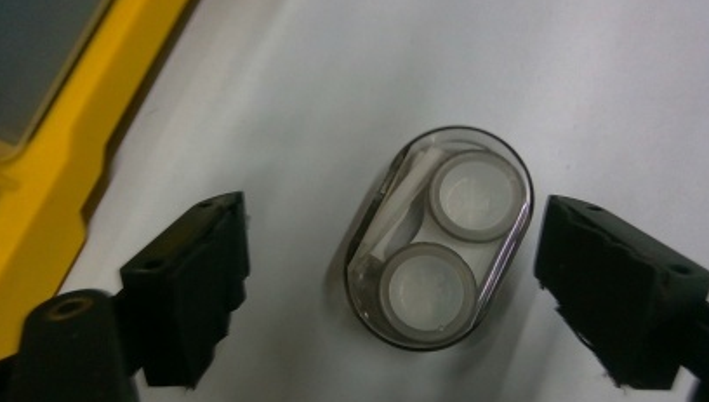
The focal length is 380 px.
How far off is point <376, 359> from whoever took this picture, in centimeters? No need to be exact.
11 centimeters
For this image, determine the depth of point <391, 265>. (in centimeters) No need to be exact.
10 centimeters
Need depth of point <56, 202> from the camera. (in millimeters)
123 millimeters
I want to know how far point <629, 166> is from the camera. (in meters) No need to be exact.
0.11 meters
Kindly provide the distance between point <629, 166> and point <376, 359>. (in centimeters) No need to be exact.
10 centimeters
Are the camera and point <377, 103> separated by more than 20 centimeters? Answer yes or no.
no
